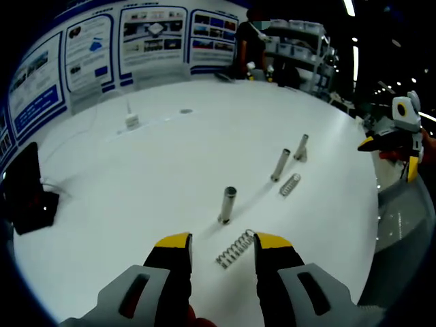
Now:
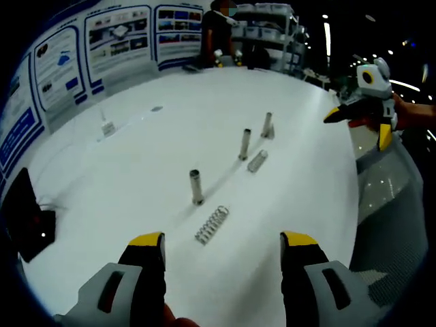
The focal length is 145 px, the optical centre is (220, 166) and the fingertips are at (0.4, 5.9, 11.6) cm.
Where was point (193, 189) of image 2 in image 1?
[223, 207]
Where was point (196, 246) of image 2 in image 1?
[217, 270]
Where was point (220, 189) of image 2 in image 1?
[249, 210]
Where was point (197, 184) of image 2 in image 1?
[230, 203]
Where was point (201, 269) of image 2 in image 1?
[221, 296]
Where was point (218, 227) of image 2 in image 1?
[244, 252]
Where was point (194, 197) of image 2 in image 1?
[221, 215]
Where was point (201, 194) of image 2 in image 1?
[230, 214]
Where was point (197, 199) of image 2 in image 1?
[223, 218]
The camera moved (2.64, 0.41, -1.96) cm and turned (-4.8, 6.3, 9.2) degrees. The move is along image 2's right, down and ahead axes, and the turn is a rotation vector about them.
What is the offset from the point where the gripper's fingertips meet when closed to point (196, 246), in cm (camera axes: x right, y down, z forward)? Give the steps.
Match in image 1: (217, 270)
Lens distortion: too large to triangulate
Depth ~ 15.1 cm
Right of the camera ~ -2.8 cm
Down from the camera ~ 9.5 cm
From the fingertips = (right, down, depth) - fingertips = (-2.8, 9.5, 15.1) - (0.4, 5.9, 11.6) = (-3.2, 3.6, 3.5) cm
Between the fingers? no
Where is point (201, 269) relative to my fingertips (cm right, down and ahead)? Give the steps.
Match in image 1: (221, 296)
Lens distortion: too large to triangulate
Depth ~ 13.2 cm
Right of the camera ~ -2.1 cm
Down from the camera ~ 11.5 cm
From the fingertips = (right, down, depth) - fingertips = (-2.1, 11.5, 13.2) - (0.4, 5.9, 11.6) = (-2.5, 5.6, 1.6) cm
Between the fingers? no
